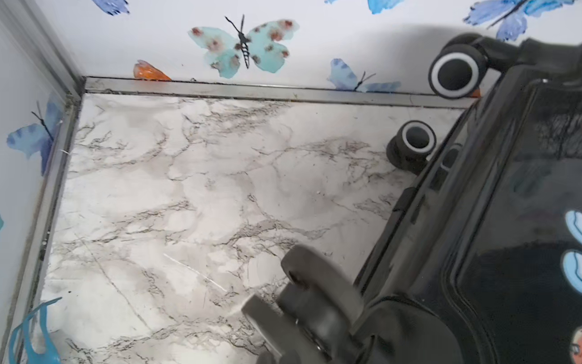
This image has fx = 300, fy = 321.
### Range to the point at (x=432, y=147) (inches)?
17.6 in

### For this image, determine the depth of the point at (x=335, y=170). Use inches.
17.9 in

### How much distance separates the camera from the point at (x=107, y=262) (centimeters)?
35.0 cm

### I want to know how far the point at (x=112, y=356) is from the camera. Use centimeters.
31.7 cm

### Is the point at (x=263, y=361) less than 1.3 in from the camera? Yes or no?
No

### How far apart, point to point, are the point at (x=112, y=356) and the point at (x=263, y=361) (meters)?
0.333 m

